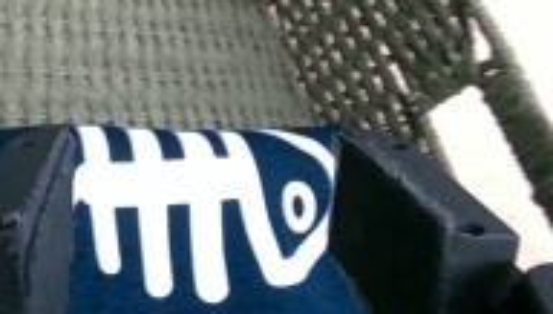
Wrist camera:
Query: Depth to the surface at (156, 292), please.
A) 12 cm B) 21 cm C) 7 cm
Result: B)
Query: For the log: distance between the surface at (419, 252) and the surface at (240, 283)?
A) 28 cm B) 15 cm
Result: B)
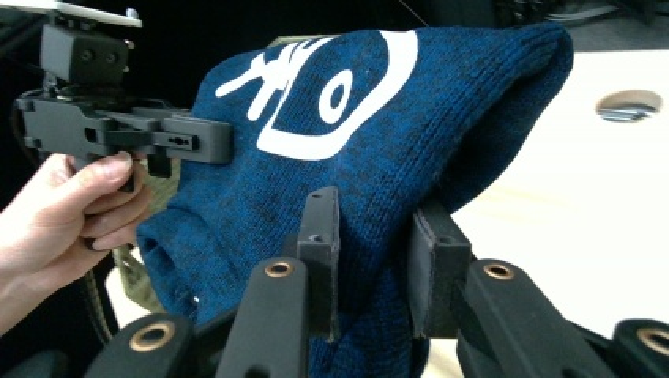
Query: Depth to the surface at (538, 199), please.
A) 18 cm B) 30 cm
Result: B)
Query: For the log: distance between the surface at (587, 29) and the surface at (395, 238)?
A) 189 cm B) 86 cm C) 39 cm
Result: A)
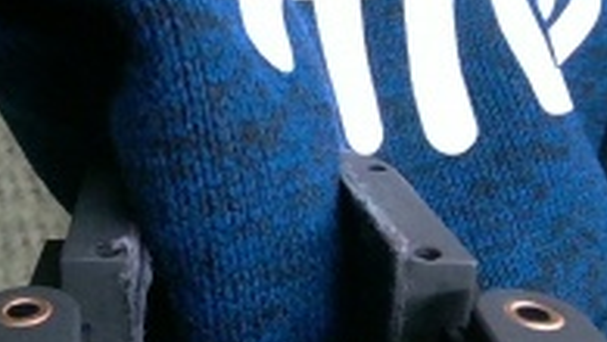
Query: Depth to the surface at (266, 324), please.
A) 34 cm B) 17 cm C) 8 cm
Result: C)
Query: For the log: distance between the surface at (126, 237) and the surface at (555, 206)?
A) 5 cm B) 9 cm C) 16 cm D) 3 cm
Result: B)
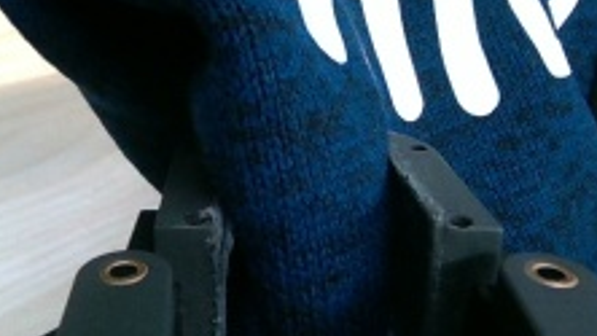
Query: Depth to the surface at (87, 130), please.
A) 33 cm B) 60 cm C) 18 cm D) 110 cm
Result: A)
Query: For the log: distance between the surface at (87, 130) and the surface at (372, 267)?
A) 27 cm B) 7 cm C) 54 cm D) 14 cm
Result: A)
